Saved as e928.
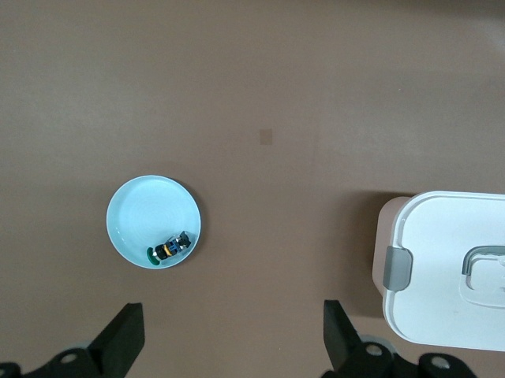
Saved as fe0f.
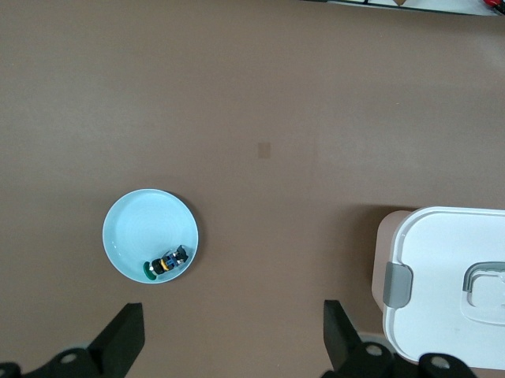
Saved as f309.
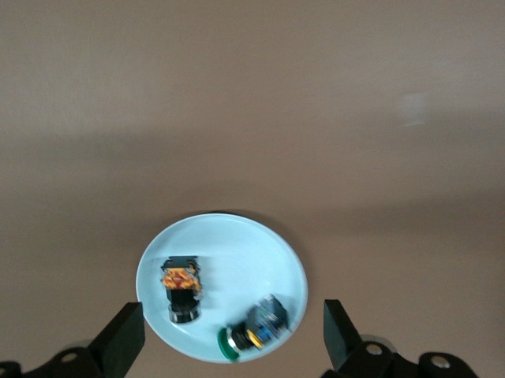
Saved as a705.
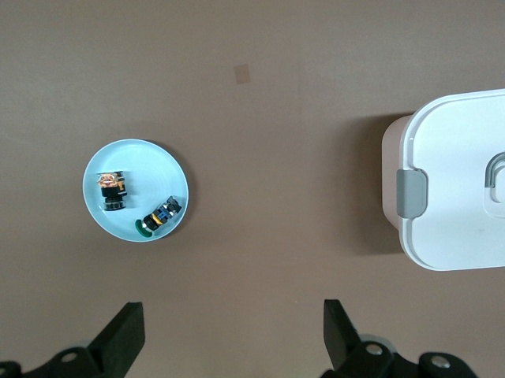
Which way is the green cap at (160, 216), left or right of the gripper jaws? Left.
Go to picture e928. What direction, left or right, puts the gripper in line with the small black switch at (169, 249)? Left.
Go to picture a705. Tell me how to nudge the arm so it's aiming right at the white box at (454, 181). 26.7 cm right and 5.6 cm up.
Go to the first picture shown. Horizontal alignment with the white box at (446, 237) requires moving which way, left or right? Right.
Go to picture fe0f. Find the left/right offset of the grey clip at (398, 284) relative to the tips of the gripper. 21.9 cm right.
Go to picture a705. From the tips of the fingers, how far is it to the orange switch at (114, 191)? 42.8 cm.
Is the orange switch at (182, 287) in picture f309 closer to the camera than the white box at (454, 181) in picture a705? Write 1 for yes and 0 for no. 1
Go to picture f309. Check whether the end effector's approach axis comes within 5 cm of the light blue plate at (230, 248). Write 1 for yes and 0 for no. 1
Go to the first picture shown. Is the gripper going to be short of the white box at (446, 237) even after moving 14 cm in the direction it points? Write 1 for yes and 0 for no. 1
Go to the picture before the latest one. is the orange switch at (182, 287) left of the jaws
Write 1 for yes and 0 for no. 1
